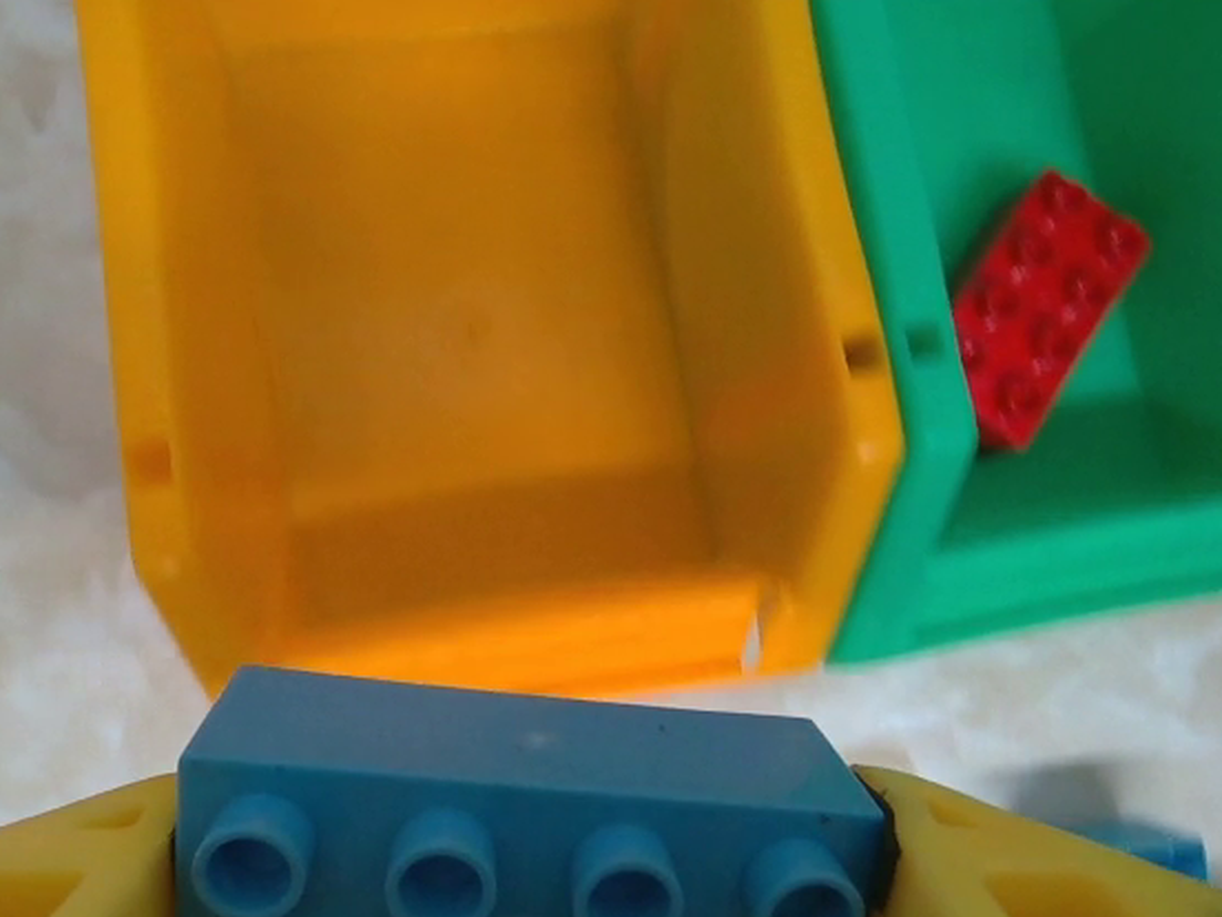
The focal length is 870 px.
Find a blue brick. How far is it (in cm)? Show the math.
Pixel: (428, 858)
Opposite edges: (178, 849), (879, 849)
Size in pixels = 879 − 178 = 701 px
Real size ≈ 6.2 cm
Depth = focal length × real size ÷ size in pixels = 870 × 6.2 ÷ 701 = 7.7 cm
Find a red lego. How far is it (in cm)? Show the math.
Pixel: (1063, 260)
Opposite edges: (970, 276), (1083, 347)
Size in pixels = √((1083 − 970)² + (347 − 276)²) = 133 px
Real size ≈ 3.2 cm
Depth = focal length × real size ÷ size in pixels = 870 × 3.2 ÷ 133 = 20.9 cm
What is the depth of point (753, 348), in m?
0.169
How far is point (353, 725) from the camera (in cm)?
8.0
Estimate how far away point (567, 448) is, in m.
0.212
